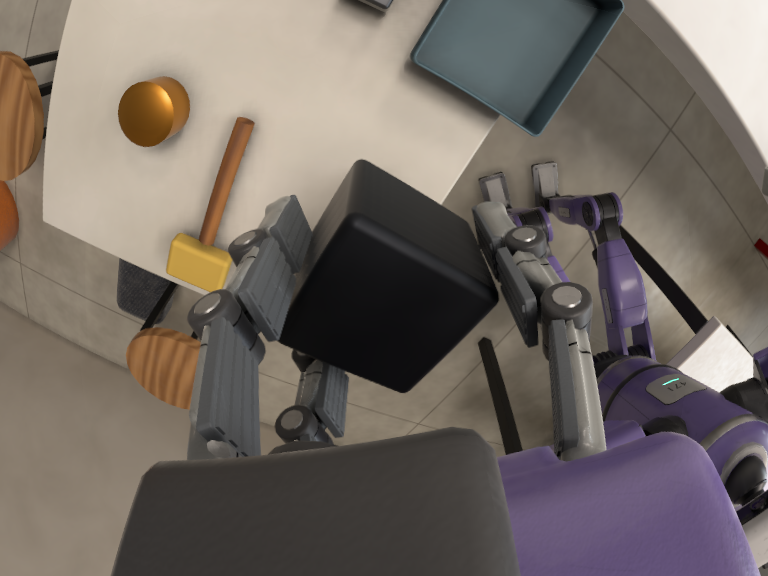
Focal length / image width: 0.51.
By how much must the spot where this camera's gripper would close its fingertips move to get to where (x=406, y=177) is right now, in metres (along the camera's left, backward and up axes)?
(-0.024, -0.368, 0.145)

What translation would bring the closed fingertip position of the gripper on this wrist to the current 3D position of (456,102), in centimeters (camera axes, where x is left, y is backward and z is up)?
(-8.6, -30.6, 23.2)

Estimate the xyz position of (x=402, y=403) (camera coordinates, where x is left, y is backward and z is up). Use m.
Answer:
(-0.102, -2.084, -0.634)

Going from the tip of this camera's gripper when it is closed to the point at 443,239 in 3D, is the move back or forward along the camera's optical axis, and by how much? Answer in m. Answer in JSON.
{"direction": "back", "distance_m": 0.019}

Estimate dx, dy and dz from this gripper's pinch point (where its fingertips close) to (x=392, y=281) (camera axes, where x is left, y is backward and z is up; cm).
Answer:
(0.5, 3.3, -0.5)

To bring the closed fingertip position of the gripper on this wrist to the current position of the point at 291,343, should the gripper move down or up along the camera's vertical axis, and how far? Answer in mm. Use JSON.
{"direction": "down", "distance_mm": 27}

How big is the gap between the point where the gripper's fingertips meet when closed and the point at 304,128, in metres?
0.398

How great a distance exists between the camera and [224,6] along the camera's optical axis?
1.223 feet

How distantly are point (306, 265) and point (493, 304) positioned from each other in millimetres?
67

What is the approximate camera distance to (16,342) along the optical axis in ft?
5.156

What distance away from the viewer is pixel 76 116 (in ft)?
1.417

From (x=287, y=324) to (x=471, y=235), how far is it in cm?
8.2

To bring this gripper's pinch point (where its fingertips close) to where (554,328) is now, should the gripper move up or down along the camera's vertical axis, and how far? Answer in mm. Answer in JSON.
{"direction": "down", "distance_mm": 18}

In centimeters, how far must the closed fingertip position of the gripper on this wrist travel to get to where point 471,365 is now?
185.4

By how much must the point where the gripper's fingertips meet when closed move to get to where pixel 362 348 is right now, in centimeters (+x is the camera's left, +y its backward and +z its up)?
(1.5, 1.6, -2.9)

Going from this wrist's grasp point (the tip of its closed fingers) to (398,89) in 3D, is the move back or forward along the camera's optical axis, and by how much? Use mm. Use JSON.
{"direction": "forward", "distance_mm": 296}

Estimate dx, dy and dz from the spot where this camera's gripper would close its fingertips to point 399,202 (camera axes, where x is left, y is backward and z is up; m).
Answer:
(0.002, 0.017, 0.023)

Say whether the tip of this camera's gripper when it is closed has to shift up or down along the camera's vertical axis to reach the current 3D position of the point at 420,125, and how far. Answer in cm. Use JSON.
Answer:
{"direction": "up", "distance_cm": 20.5}

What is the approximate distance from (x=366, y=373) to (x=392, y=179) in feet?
0.253

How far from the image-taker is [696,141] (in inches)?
47.00
